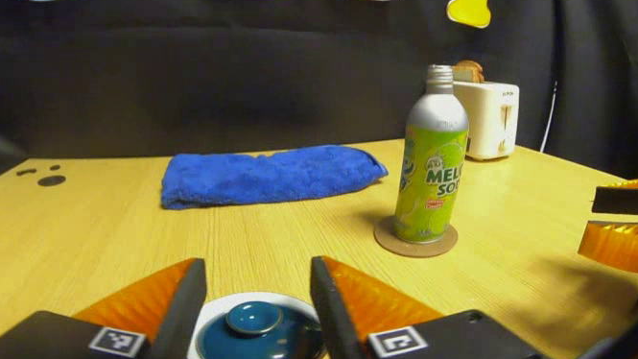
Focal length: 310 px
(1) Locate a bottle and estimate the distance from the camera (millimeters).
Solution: (432, 164), 266 millimetres
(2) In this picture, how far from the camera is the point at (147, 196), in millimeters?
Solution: It's roughly 388 millimetres from the lens.
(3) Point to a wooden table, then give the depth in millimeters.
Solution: (48, 251), 219 millimetres
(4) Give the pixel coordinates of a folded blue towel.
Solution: (268, 174)
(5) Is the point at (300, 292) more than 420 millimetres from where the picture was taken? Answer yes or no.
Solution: No.
